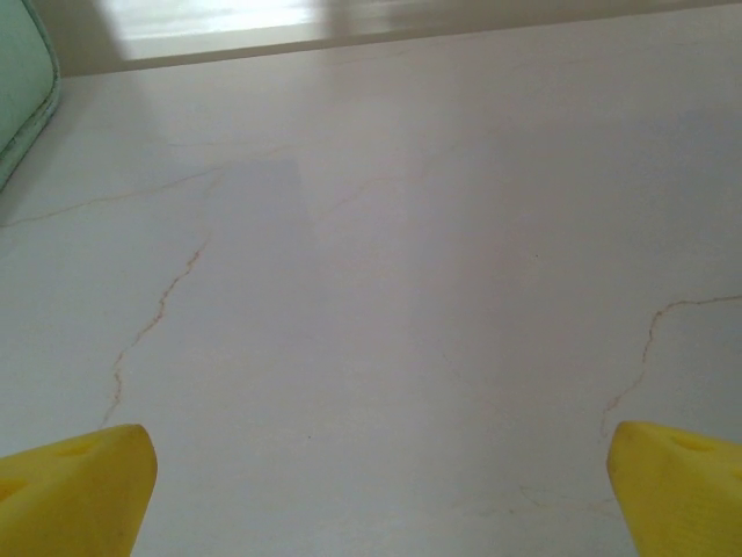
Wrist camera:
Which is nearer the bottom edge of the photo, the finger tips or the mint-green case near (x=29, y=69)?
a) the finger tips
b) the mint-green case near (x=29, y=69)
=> a) the finger tips
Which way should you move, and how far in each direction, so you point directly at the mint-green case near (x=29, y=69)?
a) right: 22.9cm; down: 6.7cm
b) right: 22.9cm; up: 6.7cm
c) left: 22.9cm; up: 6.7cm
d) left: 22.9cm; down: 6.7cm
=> c) left: 22.9cm; up: 6.7cm
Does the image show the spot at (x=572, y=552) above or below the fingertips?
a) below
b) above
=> a) below
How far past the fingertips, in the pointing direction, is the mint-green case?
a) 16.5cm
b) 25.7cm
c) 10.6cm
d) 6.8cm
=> b) 25.7cm
